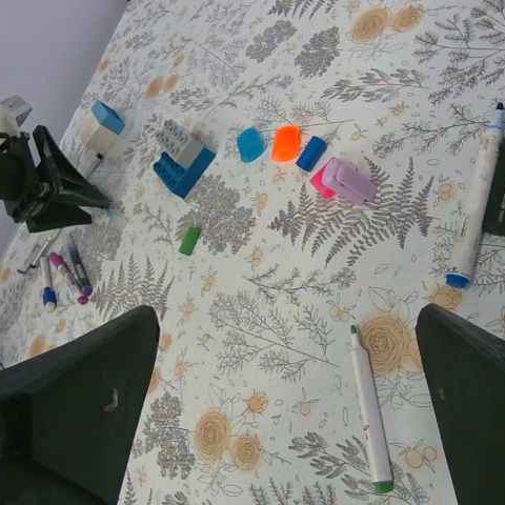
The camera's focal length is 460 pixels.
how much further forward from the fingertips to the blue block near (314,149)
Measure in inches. About 10.3 inches.
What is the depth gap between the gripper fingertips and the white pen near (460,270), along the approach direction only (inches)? About 4.0 inches.
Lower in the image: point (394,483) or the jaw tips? Point (394,483).
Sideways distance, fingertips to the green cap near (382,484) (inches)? Right 2.4 inches.
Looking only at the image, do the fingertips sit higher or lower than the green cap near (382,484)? Higher.
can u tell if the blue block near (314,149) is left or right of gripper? Right.
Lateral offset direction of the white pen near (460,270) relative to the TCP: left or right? Right.
